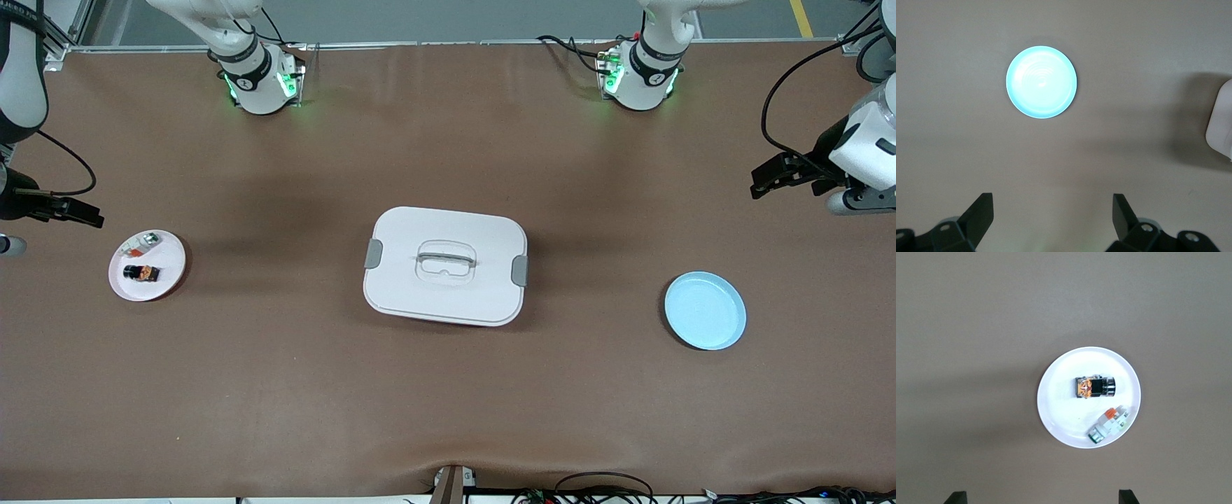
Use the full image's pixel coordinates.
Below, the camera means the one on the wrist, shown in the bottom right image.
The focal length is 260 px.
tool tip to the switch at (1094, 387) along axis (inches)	11.1
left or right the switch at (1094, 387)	right
